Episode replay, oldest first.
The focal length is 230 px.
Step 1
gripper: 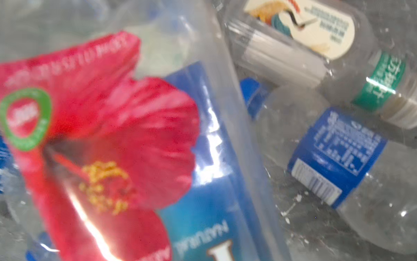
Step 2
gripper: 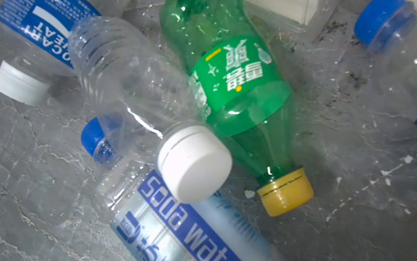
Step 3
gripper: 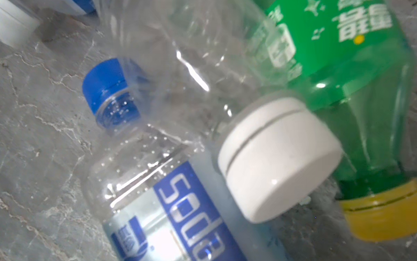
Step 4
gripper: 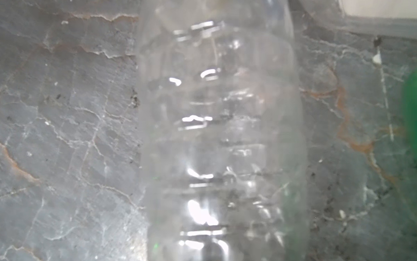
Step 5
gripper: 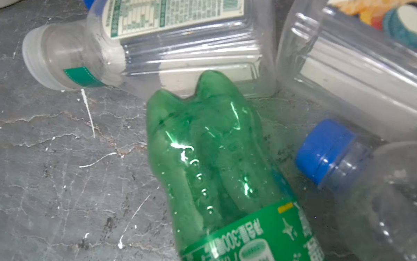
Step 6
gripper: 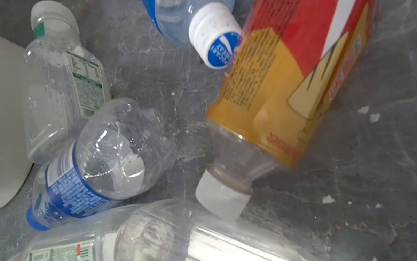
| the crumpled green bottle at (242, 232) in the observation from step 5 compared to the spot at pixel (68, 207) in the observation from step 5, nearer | crumpled green bottle at (242, 232) in the observation from step 5 |
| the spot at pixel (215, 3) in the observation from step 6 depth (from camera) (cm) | 15.1 |
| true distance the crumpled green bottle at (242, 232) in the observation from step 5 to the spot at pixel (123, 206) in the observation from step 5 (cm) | 11.5 |
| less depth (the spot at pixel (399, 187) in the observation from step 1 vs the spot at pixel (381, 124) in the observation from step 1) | spot at pixel (399, 187) in the observation from step 1 |
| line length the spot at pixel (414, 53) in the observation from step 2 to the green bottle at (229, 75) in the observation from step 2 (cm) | 10.5 |
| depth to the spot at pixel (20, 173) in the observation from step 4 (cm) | 14.4 |
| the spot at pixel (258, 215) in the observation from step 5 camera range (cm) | 8.1 |
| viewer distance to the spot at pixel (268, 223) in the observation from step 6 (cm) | 14.7 |
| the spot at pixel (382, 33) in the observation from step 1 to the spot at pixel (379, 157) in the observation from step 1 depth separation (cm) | 7.8 |
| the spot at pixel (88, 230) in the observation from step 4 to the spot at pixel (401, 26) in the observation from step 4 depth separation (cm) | 2.3 |
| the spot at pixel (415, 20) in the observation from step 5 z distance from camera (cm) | 8.0 |
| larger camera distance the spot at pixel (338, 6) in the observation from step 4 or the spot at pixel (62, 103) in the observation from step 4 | spot at pixel (62, 103) in the observation from step 4 |
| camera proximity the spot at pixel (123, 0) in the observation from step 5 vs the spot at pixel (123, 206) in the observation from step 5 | spot at pixel (123, 0) in the observation from step 5 |
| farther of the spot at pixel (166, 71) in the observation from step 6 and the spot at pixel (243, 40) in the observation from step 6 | spot at pixel (166, 71) in the observation from step 6 |
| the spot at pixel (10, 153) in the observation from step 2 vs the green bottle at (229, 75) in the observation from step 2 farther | spot at pixel (10, 153) in the observation from step 2 |
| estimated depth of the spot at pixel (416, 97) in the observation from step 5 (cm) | 8.1 |
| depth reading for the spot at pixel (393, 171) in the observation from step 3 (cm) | 8.0 |
